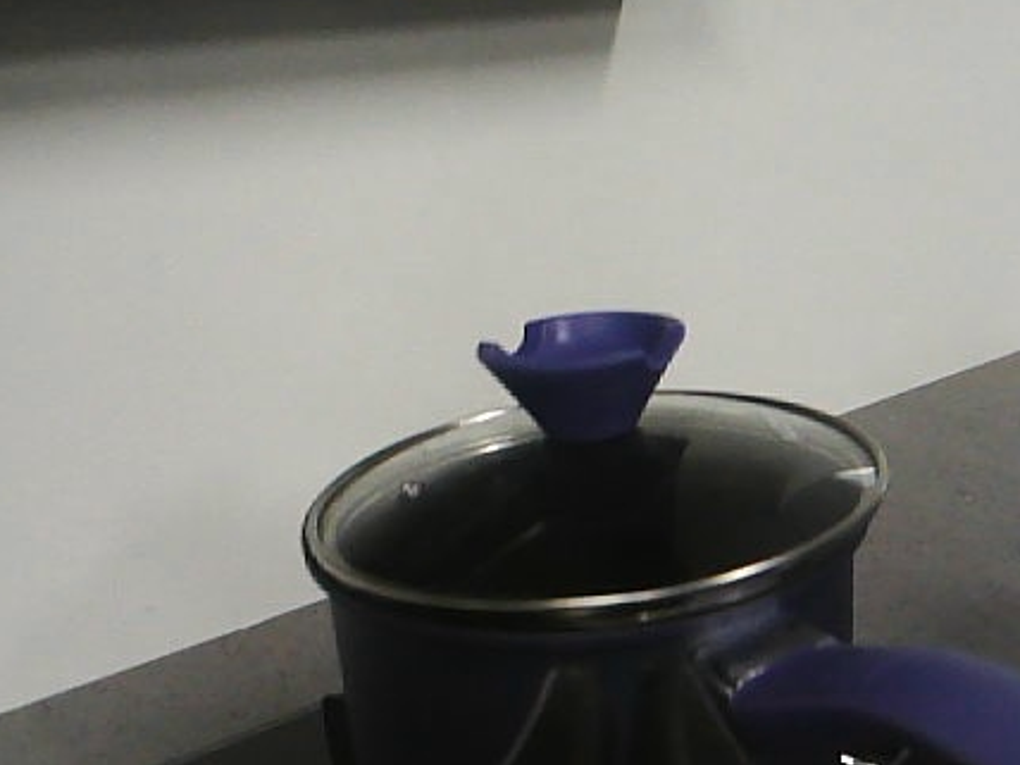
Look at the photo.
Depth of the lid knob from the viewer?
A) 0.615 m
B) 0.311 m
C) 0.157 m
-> B) 0.311 m
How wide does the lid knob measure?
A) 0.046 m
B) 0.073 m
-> A) 0.046 m
